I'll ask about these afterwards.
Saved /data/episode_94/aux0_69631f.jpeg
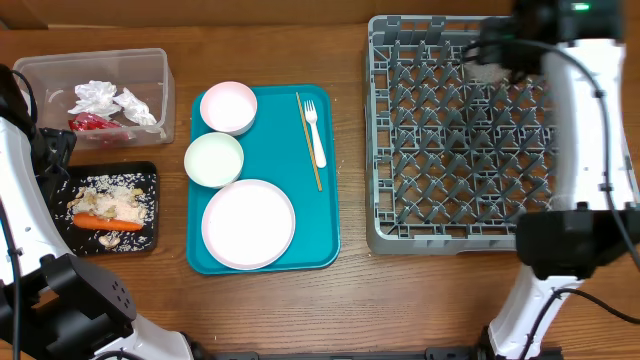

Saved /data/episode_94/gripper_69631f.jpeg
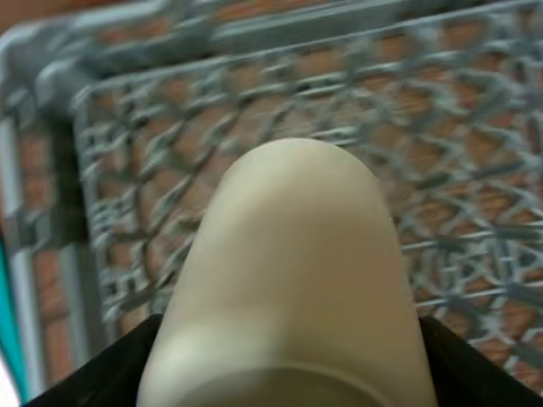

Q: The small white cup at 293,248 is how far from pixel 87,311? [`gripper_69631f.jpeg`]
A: 29.7cm
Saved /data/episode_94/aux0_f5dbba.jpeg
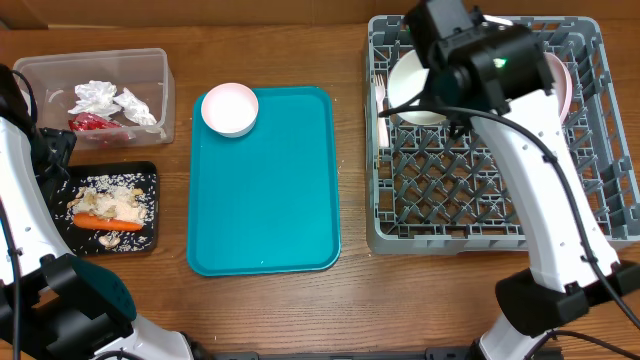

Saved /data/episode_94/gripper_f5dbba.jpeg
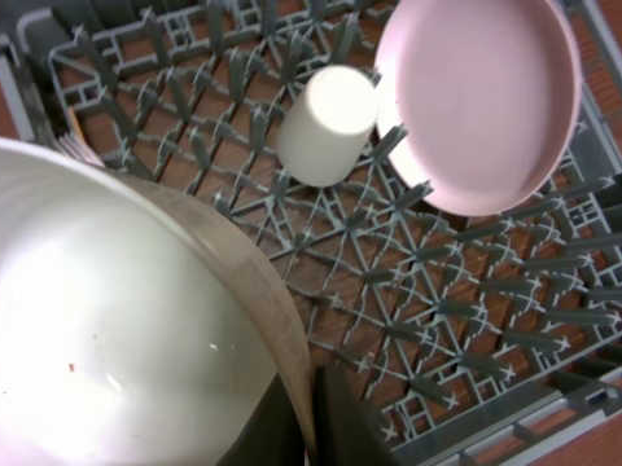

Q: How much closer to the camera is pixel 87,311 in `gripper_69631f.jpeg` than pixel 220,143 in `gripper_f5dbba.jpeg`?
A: 9.3cm
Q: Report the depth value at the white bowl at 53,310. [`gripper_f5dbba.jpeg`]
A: 12.7cm
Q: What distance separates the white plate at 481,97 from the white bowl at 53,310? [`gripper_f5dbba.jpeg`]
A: 32.1cm
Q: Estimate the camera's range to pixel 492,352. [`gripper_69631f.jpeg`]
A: 31.6cm
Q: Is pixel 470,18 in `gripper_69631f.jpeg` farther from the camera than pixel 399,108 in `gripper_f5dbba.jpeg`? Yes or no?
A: No
